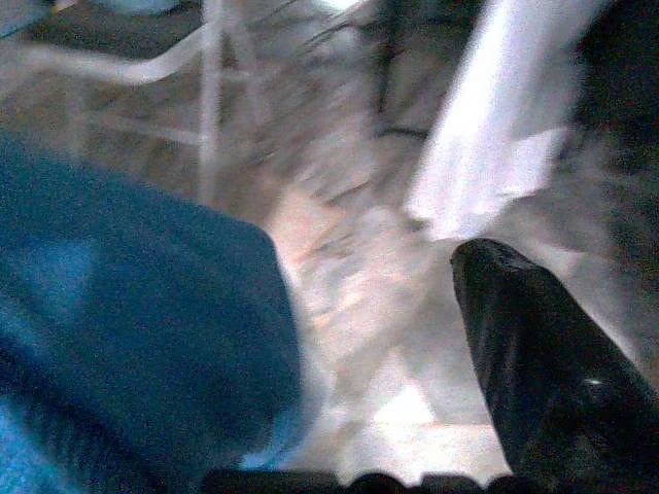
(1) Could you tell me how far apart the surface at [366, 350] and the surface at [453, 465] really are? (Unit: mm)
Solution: I'd say 257 mm.
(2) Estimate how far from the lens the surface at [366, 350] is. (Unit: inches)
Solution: That's 33.7 in.
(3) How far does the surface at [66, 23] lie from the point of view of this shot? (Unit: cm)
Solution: Its depth is about 90.4 cm.
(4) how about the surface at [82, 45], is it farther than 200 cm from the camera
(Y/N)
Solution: N
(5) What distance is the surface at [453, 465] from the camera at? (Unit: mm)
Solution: Roughly 741 mm.
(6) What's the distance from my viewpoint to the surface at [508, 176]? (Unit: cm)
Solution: The depth is 83.7 cm.
